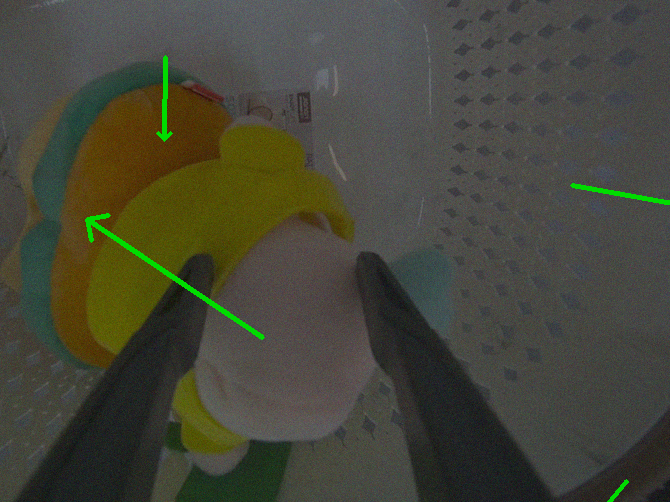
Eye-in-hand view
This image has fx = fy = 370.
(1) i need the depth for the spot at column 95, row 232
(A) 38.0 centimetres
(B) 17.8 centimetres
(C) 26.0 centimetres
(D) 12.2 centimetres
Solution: D
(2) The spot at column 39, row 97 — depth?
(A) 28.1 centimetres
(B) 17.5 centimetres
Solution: B
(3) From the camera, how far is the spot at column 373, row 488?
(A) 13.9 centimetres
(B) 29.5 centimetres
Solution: A
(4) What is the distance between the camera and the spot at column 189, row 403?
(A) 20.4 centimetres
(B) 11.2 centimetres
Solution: B
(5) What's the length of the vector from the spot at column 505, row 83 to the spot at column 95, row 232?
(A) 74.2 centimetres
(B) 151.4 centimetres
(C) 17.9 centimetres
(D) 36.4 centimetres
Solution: C
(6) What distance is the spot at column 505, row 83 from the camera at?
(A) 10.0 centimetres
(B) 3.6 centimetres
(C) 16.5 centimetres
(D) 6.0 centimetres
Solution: C
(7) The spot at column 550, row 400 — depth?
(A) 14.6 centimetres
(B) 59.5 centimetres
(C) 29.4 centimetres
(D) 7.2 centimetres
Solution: A
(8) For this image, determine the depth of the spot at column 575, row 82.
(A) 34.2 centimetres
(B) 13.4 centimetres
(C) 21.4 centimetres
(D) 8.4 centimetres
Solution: B
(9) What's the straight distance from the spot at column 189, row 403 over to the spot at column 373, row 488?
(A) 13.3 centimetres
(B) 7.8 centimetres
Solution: B
